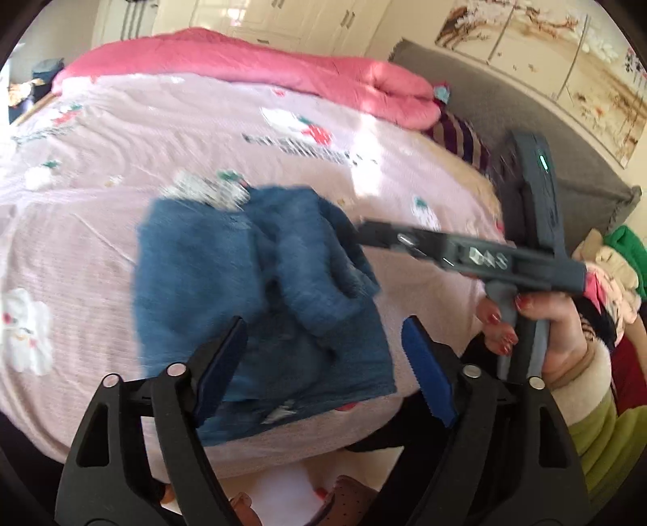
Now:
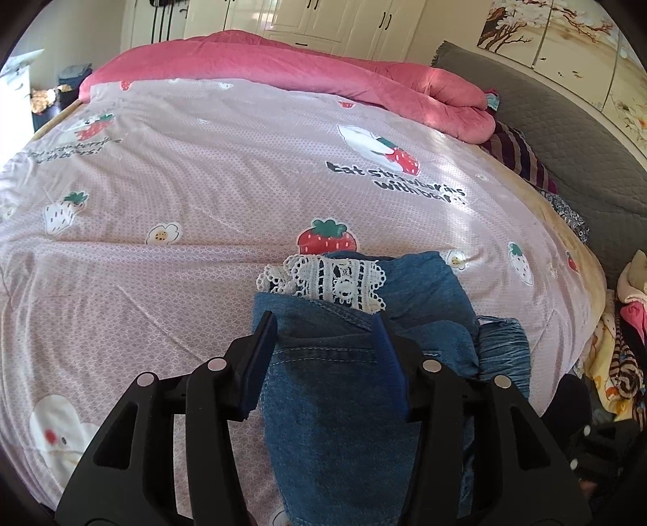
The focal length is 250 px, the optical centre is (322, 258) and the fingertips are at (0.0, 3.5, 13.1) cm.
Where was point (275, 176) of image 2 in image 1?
[197, 144]
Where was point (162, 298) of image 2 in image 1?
[102, 217]
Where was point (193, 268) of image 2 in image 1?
[125, 200]
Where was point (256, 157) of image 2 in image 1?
[186, 132]
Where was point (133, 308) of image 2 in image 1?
[82, 225]
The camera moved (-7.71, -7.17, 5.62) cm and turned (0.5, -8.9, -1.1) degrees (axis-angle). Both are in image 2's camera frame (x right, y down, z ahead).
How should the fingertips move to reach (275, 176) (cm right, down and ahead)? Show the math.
Match in image 1: (197, 144)
Lens distortion: too large to triangulate
Depth ≈ 27.6 cm
Right of the camera ≈ -5.5 cm
Down from the camera ≈ -9.5 cm
Offset = (right, down, depth) - fingertips = (-5.5, -9.5, 27.6) - (0.0, 3.5, 13.1) = (-5.5, -13.0, 14.5) cm
Between the fingers? no
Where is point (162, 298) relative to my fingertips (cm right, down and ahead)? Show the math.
Match in image 1: (102, 217)
Lens distortion: too large to triangulate
Depth ≈ 15.2 cm
Right of the camera ≈ -11.6 cm
Down from the camera ≈ 2.9 cm
Offset = (right, down, depth) - fingertips = (-11.6, 2.9, 15.2) - (0.0, 3.5, 13.1) = (-11.6, -0.6, 2.1) cm
Between the fingers? no
